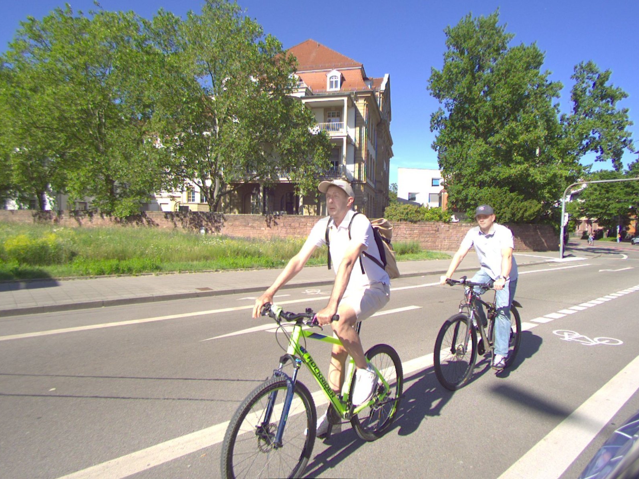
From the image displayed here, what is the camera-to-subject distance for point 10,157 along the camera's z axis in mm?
32282

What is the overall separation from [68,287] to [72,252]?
11.0 feet

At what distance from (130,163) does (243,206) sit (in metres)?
18.4

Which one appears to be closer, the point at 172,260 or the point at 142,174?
the point at 172,260

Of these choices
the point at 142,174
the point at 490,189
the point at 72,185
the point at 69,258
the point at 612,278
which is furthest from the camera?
the point at 490,189

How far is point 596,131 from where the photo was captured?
3130cm

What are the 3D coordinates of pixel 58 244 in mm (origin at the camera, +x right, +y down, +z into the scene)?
(-7954, 152, 11853)

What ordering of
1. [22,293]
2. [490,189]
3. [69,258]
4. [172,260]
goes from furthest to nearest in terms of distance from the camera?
1. [490,189]
2. [172,260]
3. [69,258]
4. [22,293]

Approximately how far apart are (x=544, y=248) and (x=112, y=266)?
117 feet

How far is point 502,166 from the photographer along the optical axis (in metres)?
32.7

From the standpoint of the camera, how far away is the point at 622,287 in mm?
12356

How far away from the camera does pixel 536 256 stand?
27644 millimetres

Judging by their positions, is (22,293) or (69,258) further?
(69,258)

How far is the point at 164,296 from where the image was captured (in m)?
8.74

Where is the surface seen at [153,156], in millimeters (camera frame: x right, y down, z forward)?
(-12456, -6003, 29265)

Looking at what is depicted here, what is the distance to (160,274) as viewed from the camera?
37.1 feet

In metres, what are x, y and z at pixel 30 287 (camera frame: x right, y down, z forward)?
(-6.39, 1.04, 8.61)

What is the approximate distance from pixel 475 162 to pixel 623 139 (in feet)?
33.6

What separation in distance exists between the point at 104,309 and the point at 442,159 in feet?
124

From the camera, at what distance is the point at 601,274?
16498 mm

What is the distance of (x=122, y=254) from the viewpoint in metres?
12.5

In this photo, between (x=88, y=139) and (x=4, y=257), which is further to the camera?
(x=88, y=139)

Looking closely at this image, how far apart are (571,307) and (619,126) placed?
28.4m
